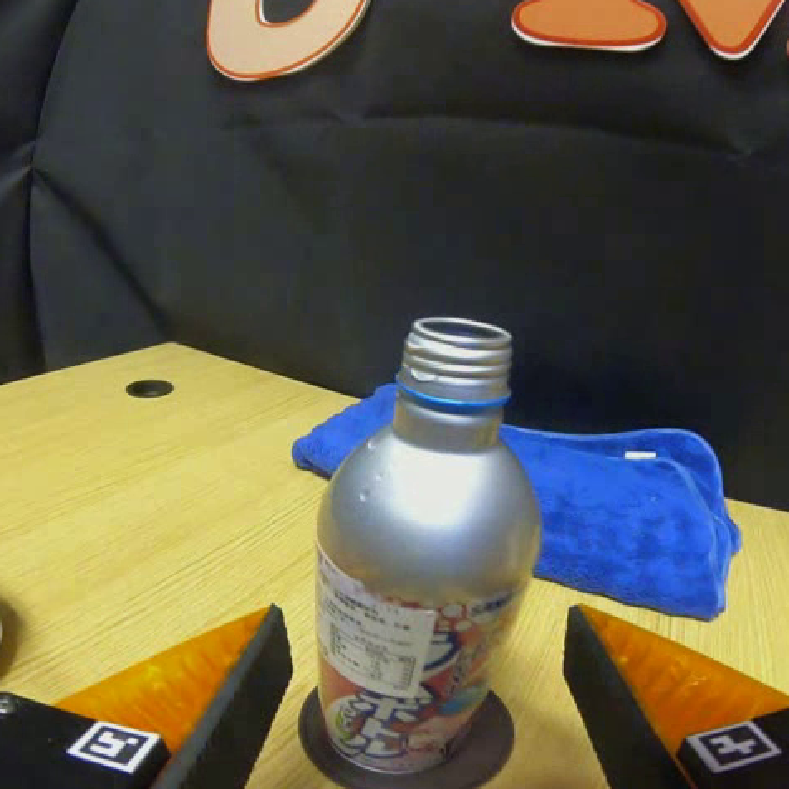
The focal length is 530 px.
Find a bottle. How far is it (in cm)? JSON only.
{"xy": [430, 501], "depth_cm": 10.8}
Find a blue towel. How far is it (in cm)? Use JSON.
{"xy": [643, 539], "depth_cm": 31.1}
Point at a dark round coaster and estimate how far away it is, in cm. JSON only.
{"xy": [474, 763], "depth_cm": 16.5}
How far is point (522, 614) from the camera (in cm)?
27.2
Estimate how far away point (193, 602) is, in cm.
24.4
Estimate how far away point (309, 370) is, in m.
0.554
